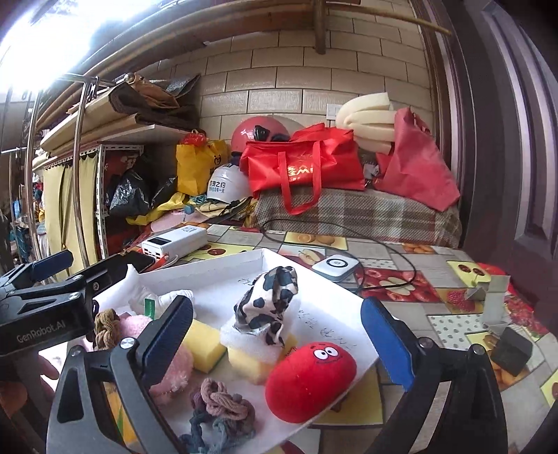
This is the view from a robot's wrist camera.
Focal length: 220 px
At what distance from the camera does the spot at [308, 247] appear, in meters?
The photo places the spot at [308, 247] at a depth of 0.494 m.

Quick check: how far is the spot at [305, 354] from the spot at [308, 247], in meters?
The actual distance between the spot at [305, 354] and the spot at [308, 247] is close to 0.378 m.

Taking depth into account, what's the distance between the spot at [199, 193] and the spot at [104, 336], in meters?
The vector from the spot at [199, 193] to the spot at [104, 336] has a length of 0.806 m.

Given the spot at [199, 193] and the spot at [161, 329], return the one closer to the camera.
Between the spot at [199, 193] and the spot at [161, 329], the one more in the foreground is the spot at [161, 329].

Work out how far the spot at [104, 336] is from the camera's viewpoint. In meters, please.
The spot at [104, 336] lies at roughly 0.106 m from the camera.

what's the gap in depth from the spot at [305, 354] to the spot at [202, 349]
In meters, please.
The difference in camera distance, the spot at [202, 349] minus the spot at [305, 354], is 0.034 m.

